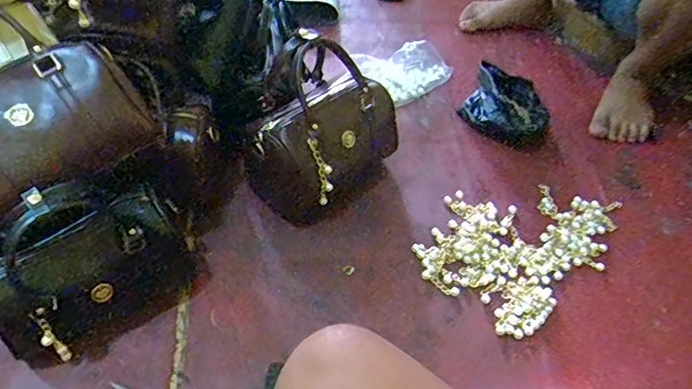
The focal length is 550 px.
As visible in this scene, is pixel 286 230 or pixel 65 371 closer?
pixel 65 371

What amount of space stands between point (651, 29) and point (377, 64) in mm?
533

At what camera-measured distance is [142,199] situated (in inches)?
25.35

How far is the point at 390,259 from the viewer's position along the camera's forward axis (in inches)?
31.59

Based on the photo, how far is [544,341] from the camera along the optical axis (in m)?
0.745

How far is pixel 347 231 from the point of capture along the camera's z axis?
32.04 inches

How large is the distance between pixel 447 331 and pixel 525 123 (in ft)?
1.435

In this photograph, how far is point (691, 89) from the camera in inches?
46.57

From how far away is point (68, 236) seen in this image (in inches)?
23.49

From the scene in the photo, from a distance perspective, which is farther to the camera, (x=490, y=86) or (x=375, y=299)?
(x=490, y=86)

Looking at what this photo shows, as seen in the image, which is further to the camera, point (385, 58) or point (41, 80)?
point (385, 58)

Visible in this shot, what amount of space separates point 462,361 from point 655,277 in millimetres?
359

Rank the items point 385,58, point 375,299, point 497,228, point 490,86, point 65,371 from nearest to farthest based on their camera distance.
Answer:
point 65,371 < point 375,299 < point 497,228 < point 490,86 < point 385,58

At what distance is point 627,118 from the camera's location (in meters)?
1.072

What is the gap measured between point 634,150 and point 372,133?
2.027 ft

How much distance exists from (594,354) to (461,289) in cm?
19.5

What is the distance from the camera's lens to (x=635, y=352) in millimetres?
756

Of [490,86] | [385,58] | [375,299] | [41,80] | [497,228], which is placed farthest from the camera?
[385,58]

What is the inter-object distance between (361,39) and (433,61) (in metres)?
0.194

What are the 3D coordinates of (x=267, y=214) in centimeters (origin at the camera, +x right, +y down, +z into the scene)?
(-11.6, 2.9, 80.6)

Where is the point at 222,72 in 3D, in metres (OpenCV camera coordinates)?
(-0.182, -0.181, 0.808)

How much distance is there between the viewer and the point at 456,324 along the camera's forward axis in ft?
2.455

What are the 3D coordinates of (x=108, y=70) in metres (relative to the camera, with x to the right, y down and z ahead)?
(-0.265, -0.139, 0.612)
